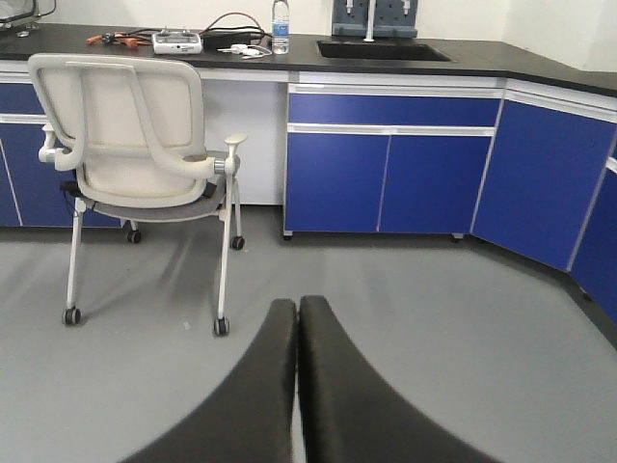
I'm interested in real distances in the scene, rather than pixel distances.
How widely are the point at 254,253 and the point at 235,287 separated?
9.67 inches

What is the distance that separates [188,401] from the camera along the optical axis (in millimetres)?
1292

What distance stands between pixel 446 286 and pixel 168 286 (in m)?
1.032

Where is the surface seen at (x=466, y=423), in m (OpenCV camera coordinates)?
(0.443, 0.561, 1.261)

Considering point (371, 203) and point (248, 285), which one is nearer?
point (248, 285)

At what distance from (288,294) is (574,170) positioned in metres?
1.077

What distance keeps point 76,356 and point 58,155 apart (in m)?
0.594

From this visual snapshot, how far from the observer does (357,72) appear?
167.0 centimetres

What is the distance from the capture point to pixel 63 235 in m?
2.029

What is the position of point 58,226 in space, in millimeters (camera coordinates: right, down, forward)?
(-957, 63, 1919)

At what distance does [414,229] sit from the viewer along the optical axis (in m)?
1.989

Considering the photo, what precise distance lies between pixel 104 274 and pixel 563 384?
157.2 centimetres

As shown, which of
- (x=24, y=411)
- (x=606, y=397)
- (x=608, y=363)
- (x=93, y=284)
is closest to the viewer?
(x=24, y=411)

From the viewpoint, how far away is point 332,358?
8.7 centimetres

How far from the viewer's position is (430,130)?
70.16 inches

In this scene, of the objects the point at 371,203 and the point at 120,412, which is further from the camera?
the point at 371,203

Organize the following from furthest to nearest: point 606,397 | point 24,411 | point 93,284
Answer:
point 93,284 > point 606,397 > point 24,411

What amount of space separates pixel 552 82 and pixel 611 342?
34.34 inches

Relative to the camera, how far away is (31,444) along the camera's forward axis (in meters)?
1.163

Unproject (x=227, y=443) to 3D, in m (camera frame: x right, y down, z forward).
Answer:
(-0.009, 0.030, 0.061)

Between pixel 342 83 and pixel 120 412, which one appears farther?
pixel 342 83

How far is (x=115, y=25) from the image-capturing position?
221.4 centimetres

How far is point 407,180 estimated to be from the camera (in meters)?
1.880
